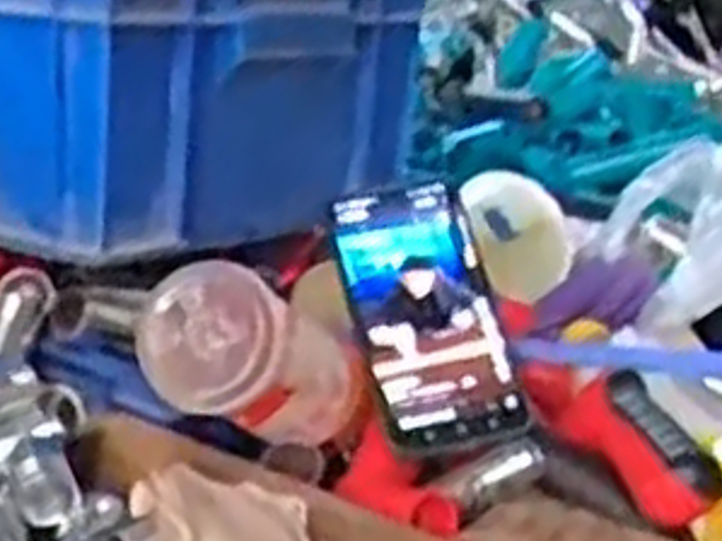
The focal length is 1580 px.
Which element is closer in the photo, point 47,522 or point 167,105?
point 47,522

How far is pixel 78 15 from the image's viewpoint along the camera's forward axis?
2.514 ft

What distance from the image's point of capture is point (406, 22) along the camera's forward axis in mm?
940

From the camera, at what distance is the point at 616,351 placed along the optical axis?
0.86 meters

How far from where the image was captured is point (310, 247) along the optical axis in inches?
37.00

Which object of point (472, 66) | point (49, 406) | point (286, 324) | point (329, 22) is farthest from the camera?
point (472, 66)

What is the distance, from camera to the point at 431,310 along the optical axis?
820mm

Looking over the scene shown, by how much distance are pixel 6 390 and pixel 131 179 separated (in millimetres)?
127

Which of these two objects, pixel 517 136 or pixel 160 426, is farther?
pixel 517 136

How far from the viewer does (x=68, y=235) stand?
0.80 metres

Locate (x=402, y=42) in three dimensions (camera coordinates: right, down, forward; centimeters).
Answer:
(2.4, -13.4, 94.4)

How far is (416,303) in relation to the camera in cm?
82.2

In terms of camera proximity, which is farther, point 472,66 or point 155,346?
point 472,66

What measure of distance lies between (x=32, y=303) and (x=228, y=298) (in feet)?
0.50

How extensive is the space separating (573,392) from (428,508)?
137 mm

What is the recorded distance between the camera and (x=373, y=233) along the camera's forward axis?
840 millimetres

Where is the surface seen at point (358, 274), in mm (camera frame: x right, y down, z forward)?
(-1, 2, 826)

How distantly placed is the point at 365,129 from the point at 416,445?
236 mm

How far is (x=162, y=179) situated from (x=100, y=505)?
0.609 ft

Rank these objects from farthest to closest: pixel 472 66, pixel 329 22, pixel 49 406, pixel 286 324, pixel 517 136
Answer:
pixel 472 66 > pixel 517 136 > pixel 329 22 > pixel 49 406 > pixel 286 324

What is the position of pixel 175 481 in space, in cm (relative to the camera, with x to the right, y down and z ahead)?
(-8.5, 9.6, 71.6)

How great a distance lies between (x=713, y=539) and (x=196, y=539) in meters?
0.26

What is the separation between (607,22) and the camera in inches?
64.94
